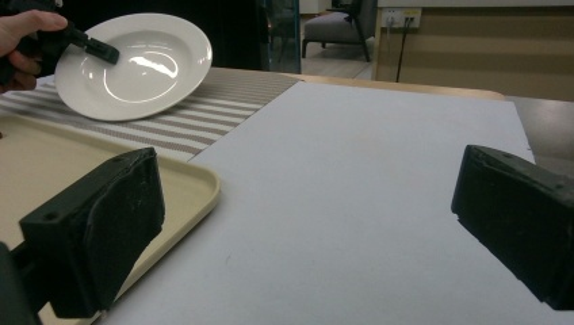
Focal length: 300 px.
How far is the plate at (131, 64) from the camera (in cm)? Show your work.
Actual size ≈ 21.6 cm
Edge pixels: (57, 88), (210, 44)
Size in the image = sqrt((210 - 57)^2 + (88 - 44)^2) = 159 px
Distance from the camera = focal length * actual size / size in the image = 300 * 21.6 / 159 = 40.8 cm
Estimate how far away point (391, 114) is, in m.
0.347
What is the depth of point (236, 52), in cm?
153.4
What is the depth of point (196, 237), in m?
0.198
